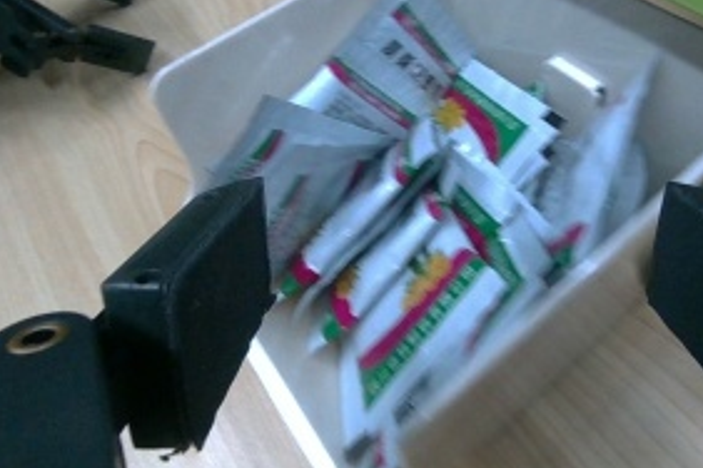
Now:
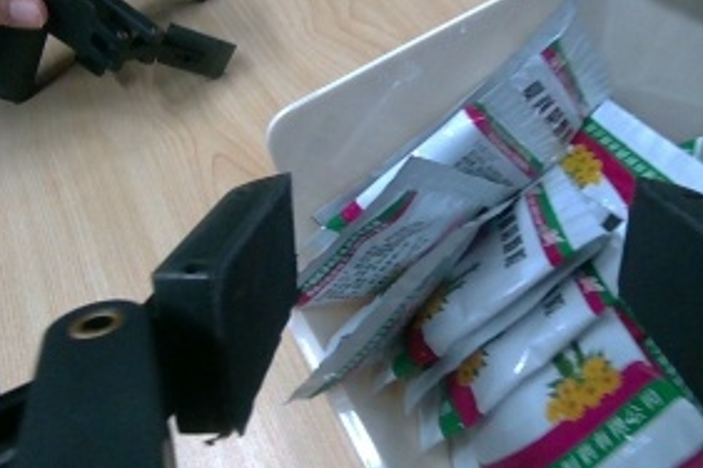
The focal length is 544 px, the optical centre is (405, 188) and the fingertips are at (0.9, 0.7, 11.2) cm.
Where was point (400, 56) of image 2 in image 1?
[266, 20]
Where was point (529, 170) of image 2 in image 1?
[402, 121]
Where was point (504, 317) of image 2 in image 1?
[369, 233]
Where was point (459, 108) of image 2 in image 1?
[323, 63]
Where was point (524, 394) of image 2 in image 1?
[388, 296]
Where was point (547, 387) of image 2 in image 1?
[404, 286]
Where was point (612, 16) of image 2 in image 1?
out of view
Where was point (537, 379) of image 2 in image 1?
[398, 282]
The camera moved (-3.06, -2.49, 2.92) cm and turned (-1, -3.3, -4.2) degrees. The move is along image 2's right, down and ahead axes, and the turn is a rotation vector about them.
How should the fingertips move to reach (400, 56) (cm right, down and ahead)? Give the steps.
Same point in image 1: (266, 20)
Lens distortion: small
Without the rotation = (266, 20) rotated by (1, 3.3, 4.2) degrees = (311, 3)
Shift in x = 311 - 400 = -89 px
Pixels from centre = 311 - 405 = -94 px
Depth = (focal length × move right - pixels from centre × move ahead) / shift = (544 × (-3.06) - (-94) × 2.92) / (-89) = (-1664.64 - (-274.48)) / (-89) = -1390.16 / (-89) = 15.6 cm
Right of the camera = (x - centre x) × depth / focal length = (400 - 405) × 15.6 / 544 = -0.1 cm
Down from the camera = (y - centre y) × depth / focal length = (56 - 188) × 15.6 / 544 = -3.8 cm
Offset = (right, down, depth) - fingertips = (-0.1, -3.8, 15.6) - (0.9, 0.7, 11.2) = (-1.0, -4.5, 4.4) cm
Between the fingers? no
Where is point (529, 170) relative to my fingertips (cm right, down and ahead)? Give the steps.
Same point in image 1: (402, 121)
Lens distortion: small
Without the rotation = (402, 121) rotated by (1, 3.3, 4.2) degrees = (439, 112)
Shift in x = 439 - 529 = -90 px
Pixels from centre = 439 - 405 = 34 px
Depth = (focal length × move right - pixels from centre × move ahead) / shift = (544 × (-3.06) - 34 × 2.92) / (-90) = (-1664.64 - 99.28) / (-90) = -1763.92 / (-90) = 19.6 cm
Right of the camera = (x - centre x) × depth / focal length = (529 - 405) × 19.6 / 544 = 4.5 cm
Down from the camera = (y - centre y) × depth / focal length = (170 - 188) × 19.6 / 544 = -0.6 cm
Offset = (right, down, depth) - fingertips = (4.5, -0.6, 19.6) - (0.9, 0.7, 11.2) = (3.6, -1.3, 8.4) cm
Between the fingers? no
